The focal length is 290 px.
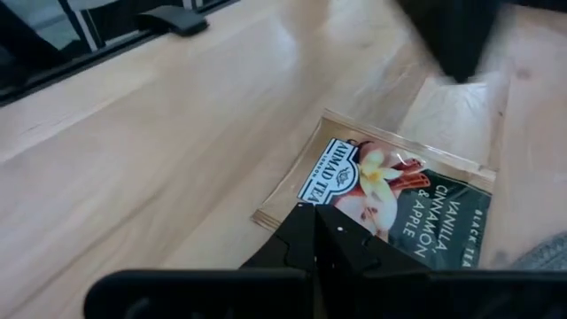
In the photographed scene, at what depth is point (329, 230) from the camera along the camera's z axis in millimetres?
81

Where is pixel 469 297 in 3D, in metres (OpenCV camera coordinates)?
(0.024, 0.018, 0.038)

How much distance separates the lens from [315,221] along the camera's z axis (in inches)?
3.54

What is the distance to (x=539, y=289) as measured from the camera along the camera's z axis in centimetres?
3.7

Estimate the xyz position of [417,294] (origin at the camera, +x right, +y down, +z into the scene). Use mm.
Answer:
(18, 18, 40)

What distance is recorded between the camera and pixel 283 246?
0.229 feet

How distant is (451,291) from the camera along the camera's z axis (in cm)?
3.7

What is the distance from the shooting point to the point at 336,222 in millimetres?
86

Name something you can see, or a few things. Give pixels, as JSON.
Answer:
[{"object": "beige-white tea sachet", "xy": [389, 199]}, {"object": "brand label", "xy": [330, 172]}]

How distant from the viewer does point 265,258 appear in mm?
64

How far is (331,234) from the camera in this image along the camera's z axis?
0.079m
